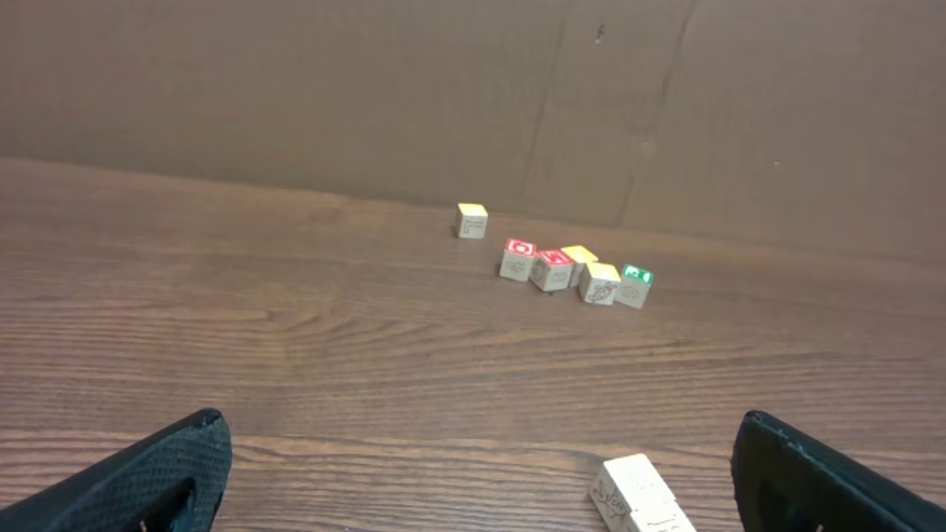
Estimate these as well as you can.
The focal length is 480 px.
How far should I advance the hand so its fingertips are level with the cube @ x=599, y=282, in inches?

13.3in

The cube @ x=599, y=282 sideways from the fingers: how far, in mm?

right 119mm

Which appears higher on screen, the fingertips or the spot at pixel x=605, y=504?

the fingertips

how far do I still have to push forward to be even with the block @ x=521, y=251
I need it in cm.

36.0cm

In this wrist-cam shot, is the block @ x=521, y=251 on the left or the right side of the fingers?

right

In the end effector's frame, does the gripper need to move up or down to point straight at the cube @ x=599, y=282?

down

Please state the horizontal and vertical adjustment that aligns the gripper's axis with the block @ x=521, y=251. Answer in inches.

right 1.7in; down 4.8in

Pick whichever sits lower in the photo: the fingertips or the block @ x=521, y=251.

the fingertips

